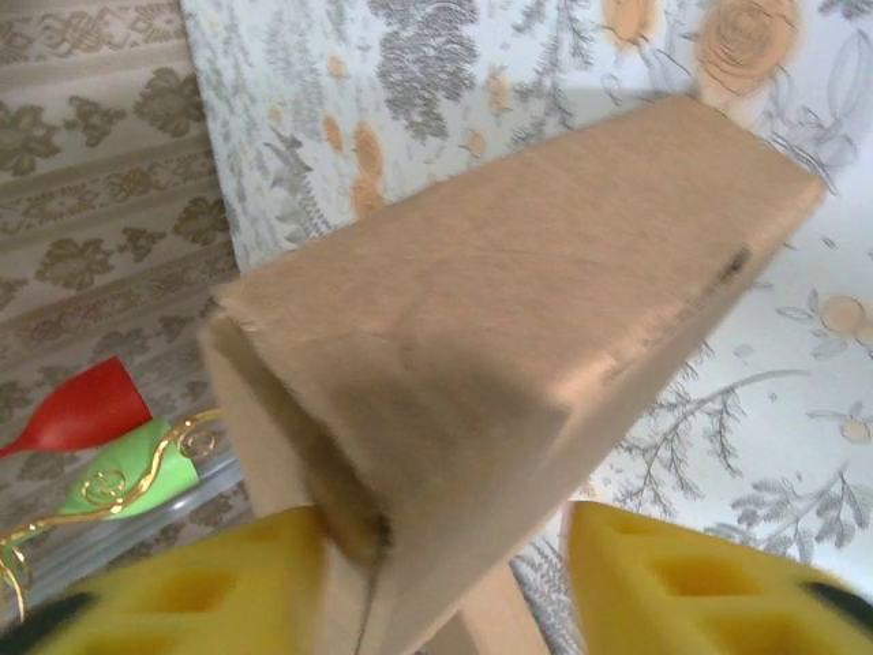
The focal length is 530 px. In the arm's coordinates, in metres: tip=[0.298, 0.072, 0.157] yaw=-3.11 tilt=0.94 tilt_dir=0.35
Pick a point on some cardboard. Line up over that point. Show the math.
Cardboard: pixel (441, 362)
Spot straight below the gripper: (812, 252)
Gap right in the picture: about -0.013 m
Gap up in the picture: about 0.024 m (as if seen from straight overhead; perspective puts the point's pixel below the landing spot)
Picture right, in the arm's axes = (cos(yaw), sin(yaw)) = (cos(-3.11), sin(-3.11)) = (-1.000, -0.032)
Picture up, in the arm's axes = (-sin(yaw), cos(yaw)) = (0.032, -1.000)
Move = gap right * picture right + gap up * picture up = -0.013 * (-1.000, -0.032) + 0.024 * (0.032, -1.000) = (0.014, -0.024) m
New position = tip + move = (0.298, 0.072) + (0.014, -0.024) = (0.312, 0.048) m
Distance to move = sqrt(0.014^2 + (-0.024)^2) = 0.028 m
Lined up to begin with (within 0.02 m)? 0.028 >= 0.02, so no
